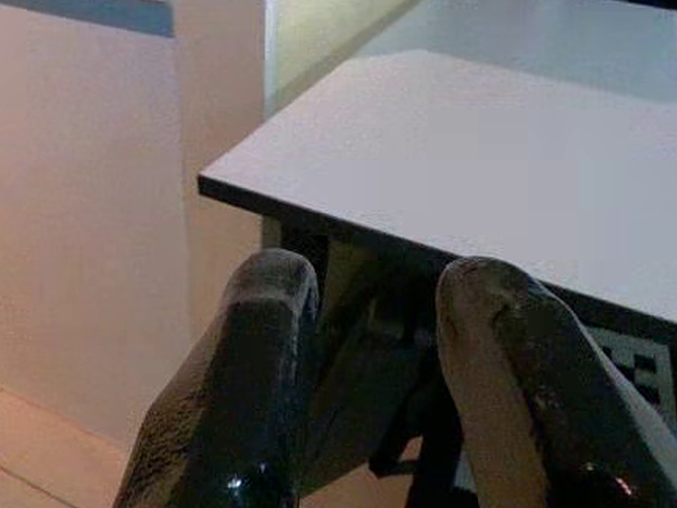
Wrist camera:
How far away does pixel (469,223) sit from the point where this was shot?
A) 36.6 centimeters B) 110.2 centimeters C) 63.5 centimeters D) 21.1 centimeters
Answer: A
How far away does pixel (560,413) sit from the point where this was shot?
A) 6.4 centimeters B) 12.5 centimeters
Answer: A
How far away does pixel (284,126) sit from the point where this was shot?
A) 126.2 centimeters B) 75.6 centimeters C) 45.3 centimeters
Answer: C
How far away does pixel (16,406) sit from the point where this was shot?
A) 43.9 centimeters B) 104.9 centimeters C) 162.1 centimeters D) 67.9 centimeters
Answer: B
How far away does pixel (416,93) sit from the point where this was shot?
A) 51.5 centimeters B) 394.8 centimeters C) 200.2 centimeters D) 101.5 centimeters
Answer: A
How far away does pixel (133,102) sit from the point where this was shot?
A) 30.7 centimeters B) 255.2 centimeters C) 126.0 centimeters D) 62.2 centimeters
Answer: D
